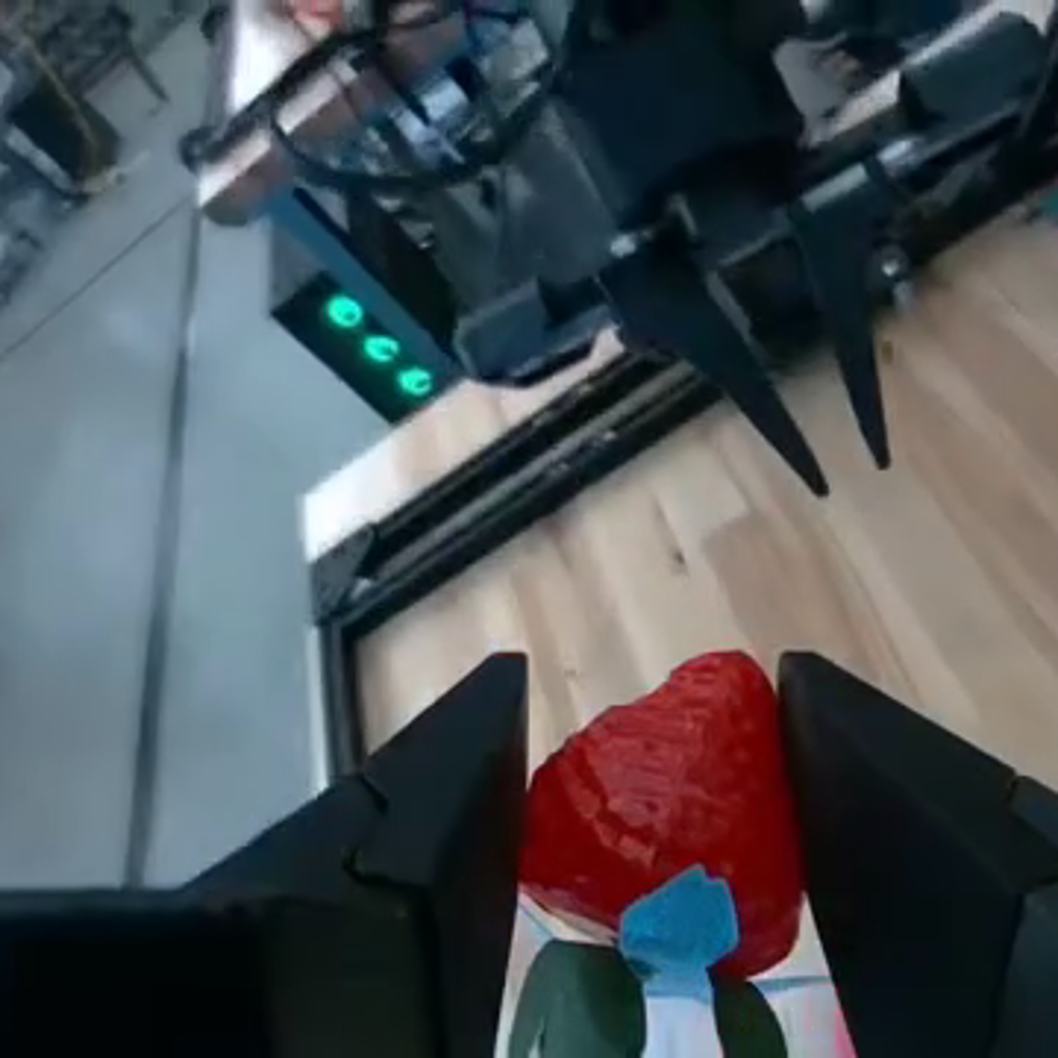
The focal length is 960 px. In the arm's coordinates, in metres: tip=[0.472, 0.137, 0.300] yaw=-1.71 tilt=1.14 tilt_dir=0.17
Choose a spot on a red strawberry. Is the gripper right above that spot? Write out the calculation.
Red strawberry: pixel (656, 792)
Going straight down, the gripper lands at: (671, 704)
Error right in the image ≈ 0.001 m
Error up in the image ≈ -0.014 m
Image right, in the arm's axes = (cos(yaw), sin(yaw)) = (cos(-1.71), sin(-1.71)) = (-0.139, -0.990)
Image up, in the arm's axes = (-sin(yaw), cos(yaw)) = (0.990, -0.139)
Move = error right × image right + error up × image up = 0.001 × (-0.139, -0.990) + (-0.014) × (0.990, -0.139) = (-0.014, 0.001) m
Target = tip + move = (0.472, 0.137) + (-0.014, 0.001) = (0.458, 0.138) m
Distance to move = √((-0.014)² + 0.001²) = 0.014 m
Lined up (within 0.02 m)? 0.014 < 0.02, so yes
